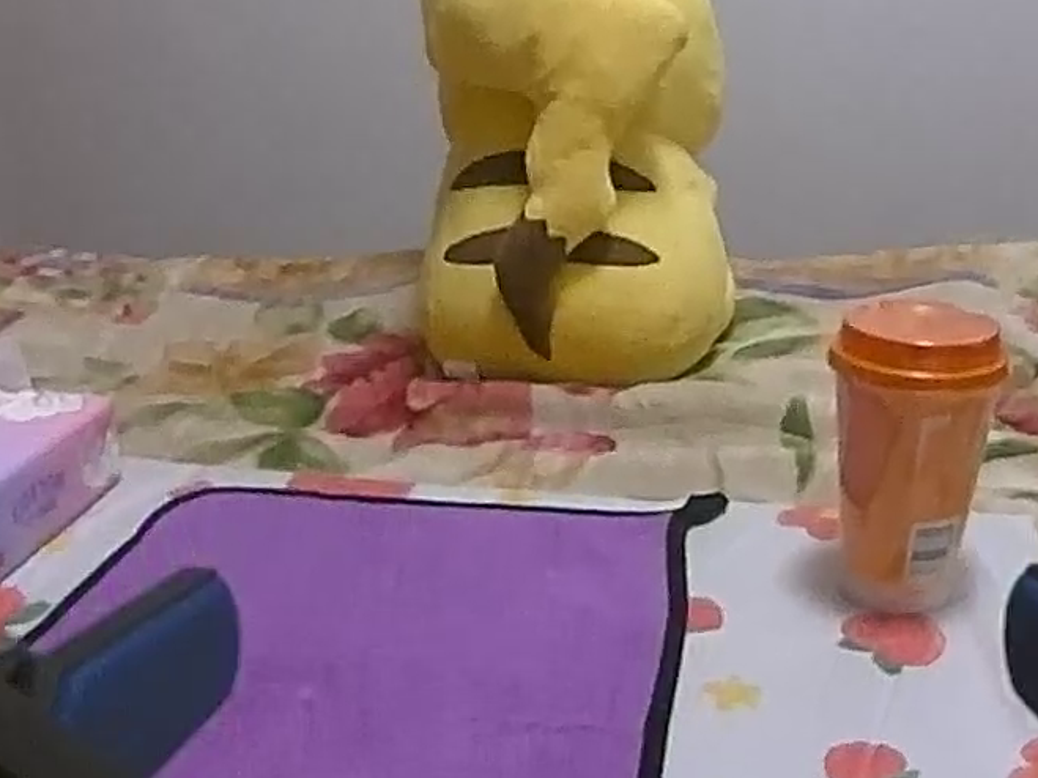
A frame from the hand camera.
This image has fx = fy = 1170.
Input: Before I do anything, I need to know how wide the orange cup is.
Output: 6.5 cm
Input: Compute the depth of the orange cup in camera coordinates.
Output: 48.6 cm
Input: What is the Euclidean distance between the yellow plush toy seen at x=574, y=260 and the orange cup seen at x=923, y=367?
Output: 37.9 cm
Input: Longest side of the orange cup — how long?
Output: 14.4 cm
